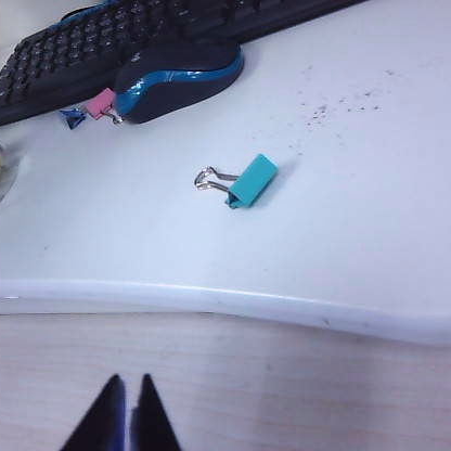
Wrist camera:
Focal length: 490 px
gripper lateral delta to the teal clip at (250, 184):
Right 3.9 centimetres
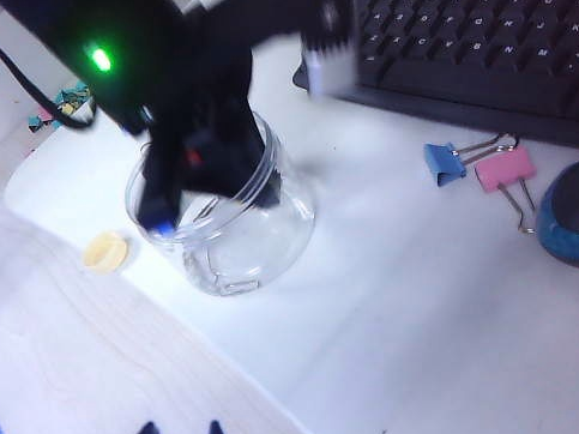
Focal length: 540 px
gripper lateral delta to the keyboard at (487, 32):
Right 15.5 centimetres
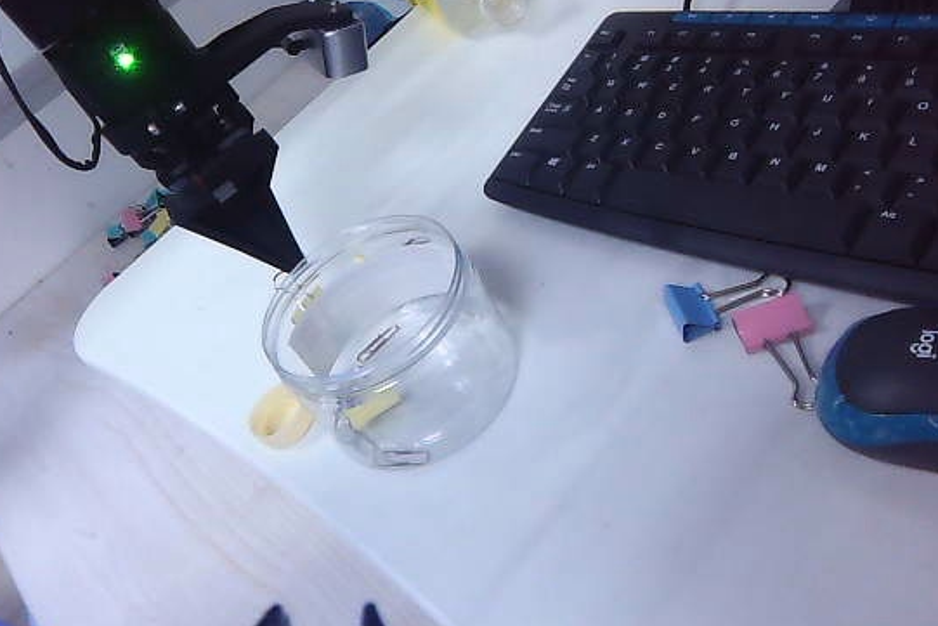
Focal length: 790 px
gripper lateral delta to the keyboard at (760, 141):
Right 16.5 centimetres
